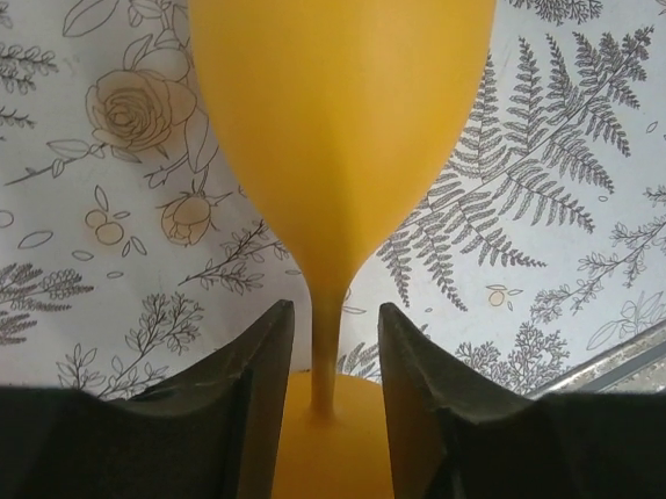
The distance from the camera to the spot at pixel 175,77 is 0.151 meters.
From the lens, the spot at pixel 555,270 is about 0.205 meters away.
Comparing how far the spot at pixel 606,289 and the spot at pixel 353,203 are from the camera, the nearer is the spot at pixel 353,203.
